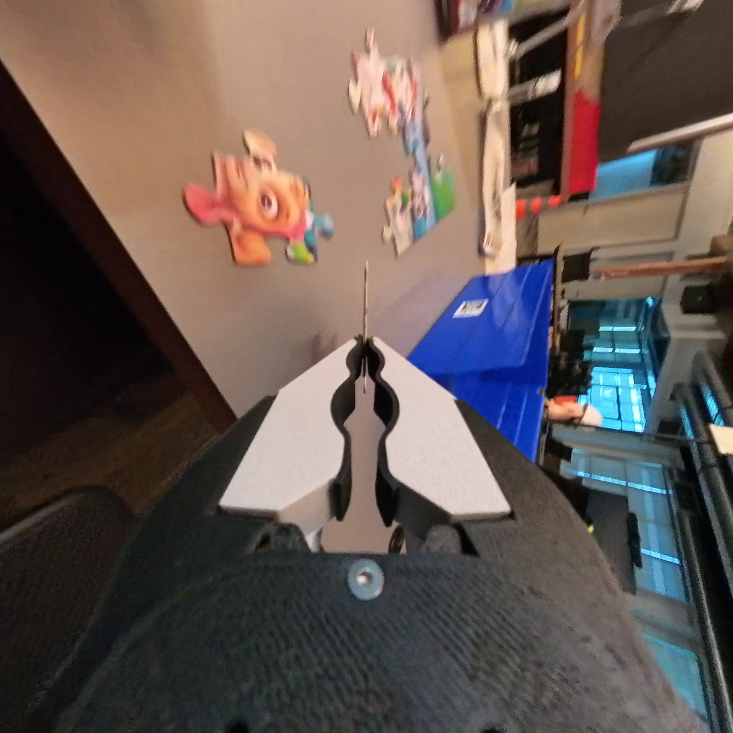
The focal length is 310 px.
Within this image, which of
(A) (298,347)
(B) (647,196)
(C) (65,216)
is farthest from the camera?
(B) (647,196)

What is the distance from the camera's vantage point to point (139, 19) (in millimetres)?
105

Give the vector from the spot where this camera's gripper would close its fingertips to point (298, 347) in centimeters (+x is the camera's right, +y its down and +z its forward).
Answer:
(-3.9, 0.4, 2.4)

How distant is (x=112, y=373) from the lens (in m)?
0.18

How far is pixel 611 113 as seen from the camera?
1.246 feet

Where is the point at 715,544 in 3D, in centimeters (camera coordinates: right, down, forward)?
(490.8, 251.2, 432.8)

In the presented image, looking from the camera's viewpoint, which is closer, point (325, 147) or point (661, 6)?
point (325, 147)

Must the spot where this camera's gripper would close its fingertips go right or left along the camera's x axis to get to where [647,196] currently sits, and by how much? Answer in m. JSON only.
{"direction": "right", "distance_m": 4.476}

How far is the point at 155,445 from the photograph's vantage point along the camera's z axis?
2.495 feet

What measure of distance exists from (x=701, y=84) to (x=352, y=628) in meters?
0.62

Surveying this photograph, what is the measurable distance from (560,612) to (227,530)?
5.8 centimetres

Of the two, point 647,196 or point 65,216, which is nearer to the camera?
point 65,216

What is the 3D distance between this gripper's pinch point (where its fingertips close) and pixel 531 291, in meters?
0.27

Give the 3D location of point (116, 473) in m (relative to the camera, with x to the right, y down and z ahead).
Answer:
(-0.564, 0.243, 0.694)

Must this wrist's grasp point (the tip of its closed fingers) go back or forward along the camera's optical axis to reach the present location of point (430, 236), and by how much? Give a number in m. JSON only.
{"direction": "forward", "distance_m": 0.171}

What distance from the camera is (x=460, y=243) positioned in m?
0.41

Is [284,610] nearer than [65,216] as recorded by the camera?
Yes

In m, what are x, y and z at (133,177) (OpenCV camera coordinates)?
(-0.081, -0.066, 0.107)

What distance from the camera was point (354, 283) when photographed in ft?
0.72

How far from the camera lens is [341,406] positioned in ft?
0.33

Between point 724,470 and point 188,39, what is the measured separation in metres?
6.82

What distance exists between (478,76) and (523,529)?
1.885 feet

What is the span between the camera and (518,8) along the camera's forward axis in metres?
0.29

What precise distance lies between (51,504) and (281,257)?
0.16 m

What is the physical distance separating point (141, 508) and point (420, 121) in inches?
36.98

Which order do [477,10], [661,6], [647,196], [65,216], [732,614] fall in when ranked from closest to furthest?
[65,216]
[477,10]
[661,6]
[732,614]
[647,196]

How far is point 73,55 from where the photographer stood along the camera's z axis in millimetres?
93
